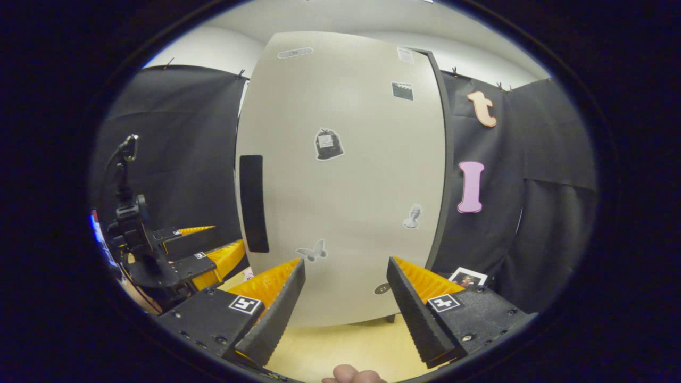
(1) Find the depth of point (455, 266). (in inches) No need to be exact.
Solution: 31 in.
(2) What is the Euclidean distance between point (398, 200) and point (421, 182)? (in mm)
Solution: 59 mm.
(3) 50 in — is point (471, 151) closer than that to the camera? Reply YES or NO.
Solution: YES.
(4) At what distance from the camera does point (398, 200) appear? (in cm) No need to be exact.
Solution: 28 cm.
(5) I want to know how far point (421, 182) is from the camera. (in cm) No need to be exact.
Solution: 28 cm.
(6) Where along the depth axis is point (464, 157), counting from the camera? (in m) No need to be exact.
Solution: 0.74 m.
